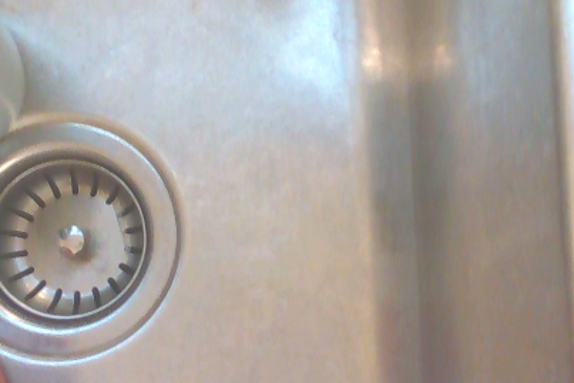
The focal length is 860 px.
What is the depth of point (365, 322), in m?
0.404
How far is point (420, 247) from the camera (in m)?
0.393
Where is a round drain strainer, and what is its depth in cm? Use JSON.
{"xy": [67, 231], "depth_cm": 41.2}
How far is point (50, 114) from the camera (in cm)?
41.3
